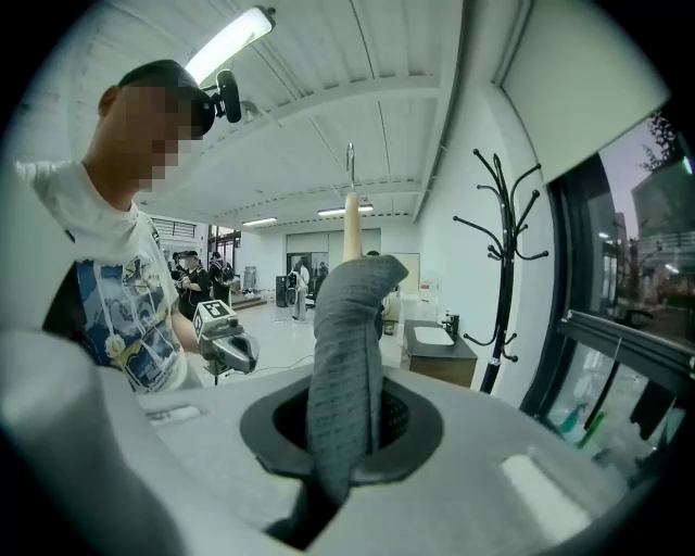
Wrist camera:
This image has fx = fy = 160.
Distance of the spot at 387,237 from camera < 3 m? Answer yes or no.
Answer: no
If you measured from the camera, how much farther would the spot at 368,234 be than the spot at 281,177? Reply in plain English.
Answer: It's 1.84 m farther away.
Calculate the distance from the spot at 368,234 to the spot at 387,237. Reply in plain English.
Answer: Approximately 0.51 m.
